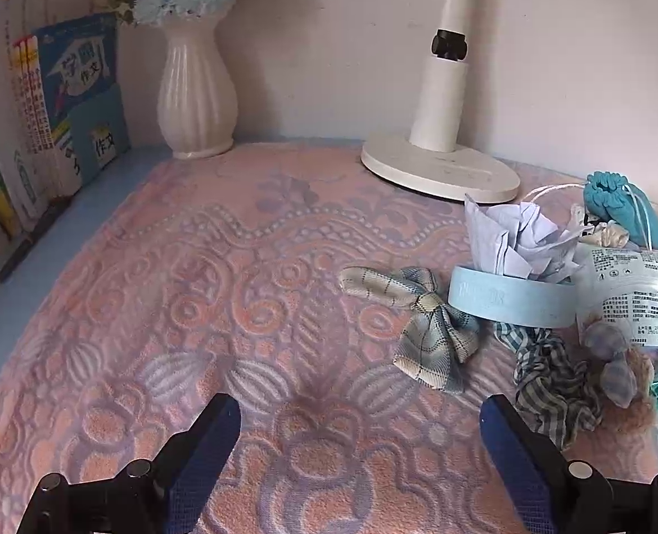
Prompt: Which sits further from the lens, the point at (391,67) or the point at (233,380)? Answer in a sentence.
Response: Of the point at (233,380) and the point at (391,67), the one sitting further away is the point at (391,67).

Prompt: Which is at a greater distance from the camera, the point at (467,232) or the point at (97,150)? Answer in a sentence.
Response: When the point at (467,232) and the point at (97,150) are compared by camera distance, the farther is the point at (97,150).

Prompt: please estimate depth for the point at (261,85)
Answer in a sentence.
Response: From the viewpoint of this photo, the point at (261,85) is 379 mm away.

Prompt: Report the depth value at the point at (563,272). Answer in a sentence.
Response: The point at (563,272) appears at a camera distance of 141 mm.

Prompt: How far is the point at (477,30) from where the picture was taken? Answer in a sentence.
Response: Relative to the camera, the point at (477,30) sits at a depth of 309 mm.

